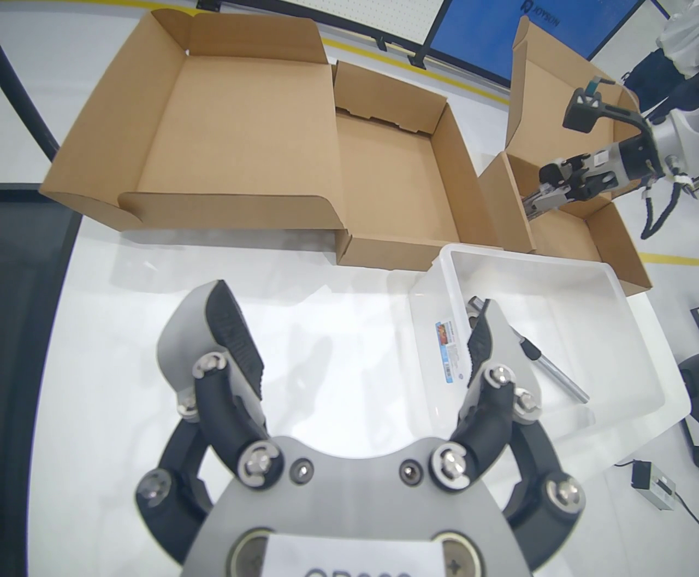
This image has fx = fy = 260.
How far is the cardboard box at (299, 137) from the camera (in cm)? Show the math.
Physical size ≈ 47.9 cm
Edges: (85, 105), (471, 163)
Size in the image = sqrt((471 - 85)^2 + (163 - 105)^2) = 390 px
Depth = focal length * physical size / size in the image = 260 * 47.9 / 390 = 31.9 cm
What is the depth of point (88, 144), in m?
0.220
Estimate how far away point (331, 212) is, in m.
0.251
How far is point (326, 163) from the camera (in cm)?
30.5
